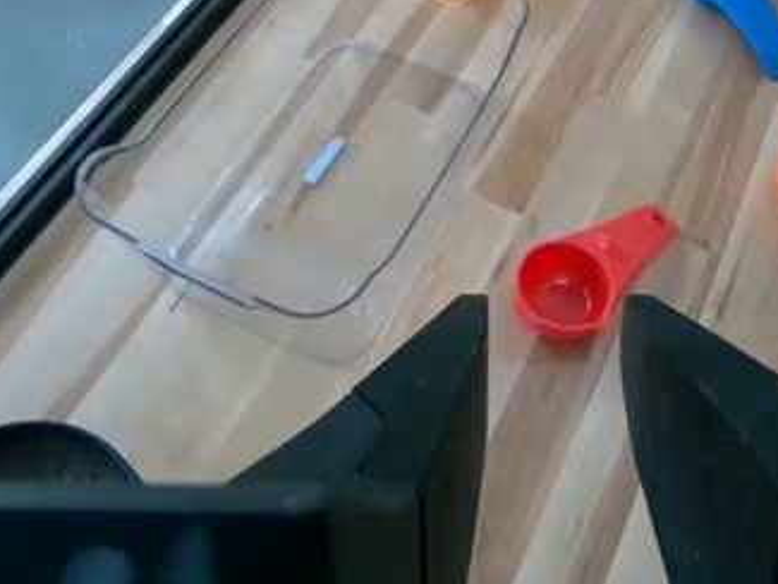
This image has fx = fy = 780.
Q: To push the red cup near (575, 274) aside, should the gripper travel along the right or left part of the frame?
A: right
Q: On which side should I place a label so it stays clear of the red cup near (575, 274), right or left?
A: left
